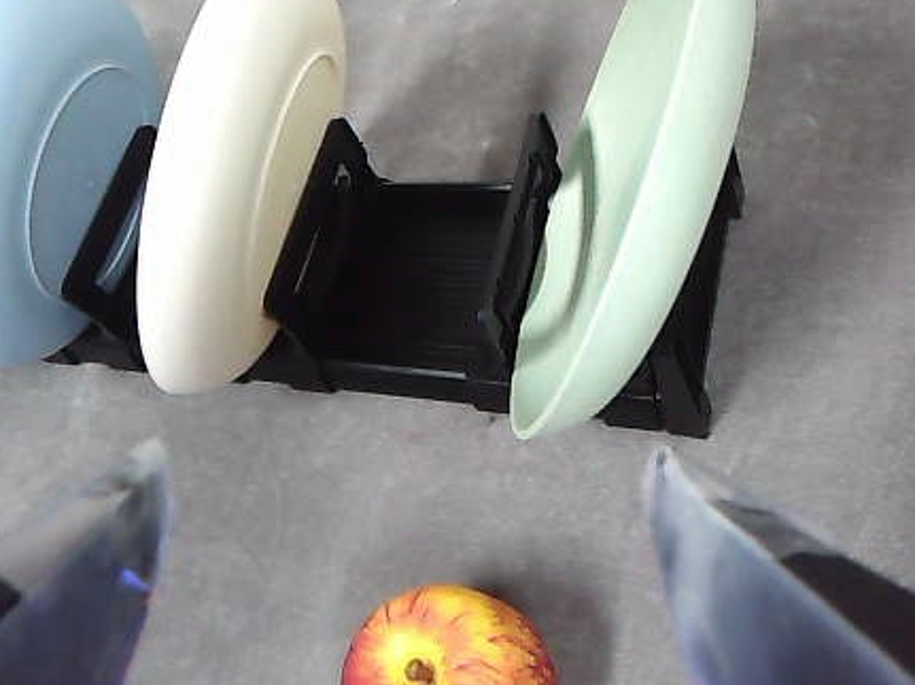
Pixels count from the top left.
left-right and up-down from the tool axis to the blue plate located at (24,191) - Left by 6.6 inches, down by 1.5 inches.
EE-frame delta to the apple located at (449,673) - Right by 0.5 inches, down by 6.3 inches, forward by 5.3 inches.
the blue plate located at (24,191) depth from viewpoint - 16.4 inches.
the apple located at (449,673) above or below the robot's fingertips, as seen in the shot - Below.
